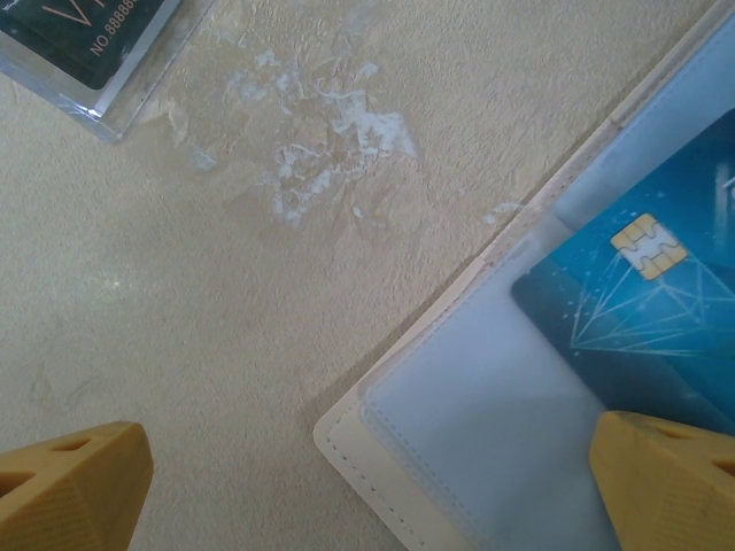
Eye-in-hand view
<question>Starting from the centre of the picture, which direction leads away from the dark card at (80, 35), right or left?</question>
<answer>right</answer>
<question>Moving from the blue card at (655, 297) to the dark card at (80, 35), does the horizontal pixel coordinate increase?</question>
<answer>no</answer>
